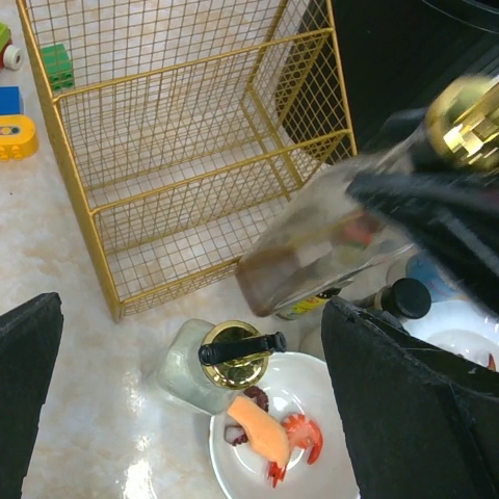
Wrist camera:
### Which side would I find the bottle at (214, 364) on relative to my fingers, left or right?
Right

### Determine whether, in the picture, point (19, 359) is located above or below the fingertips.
Below

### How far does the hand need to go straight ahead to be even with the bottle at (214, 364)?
Approx. 1.4cm

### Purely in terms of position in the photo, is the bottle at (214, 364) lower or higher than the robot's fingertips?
Lower

